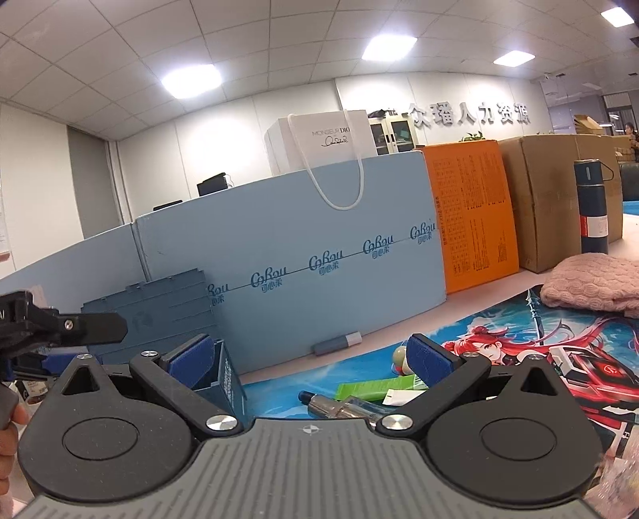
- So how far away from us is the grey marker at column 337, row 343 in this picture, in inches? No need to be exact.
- 18 in.
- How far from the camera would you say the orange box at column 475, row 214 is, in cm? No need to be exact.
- The orange box at column 475, row 214 sits about 51 cm away.
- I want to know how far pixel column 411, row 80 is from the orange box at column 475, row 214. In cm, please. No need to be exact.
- The distance is about 443 cm.
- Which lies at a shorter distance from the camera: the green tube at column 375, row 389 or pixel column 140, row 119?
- The green tube at column 375, row 389 is nearer the lens.
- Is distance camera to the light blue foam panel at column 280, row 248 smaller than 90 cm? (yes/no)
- Yes
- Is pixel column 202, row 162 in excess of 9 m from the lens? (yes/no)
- No
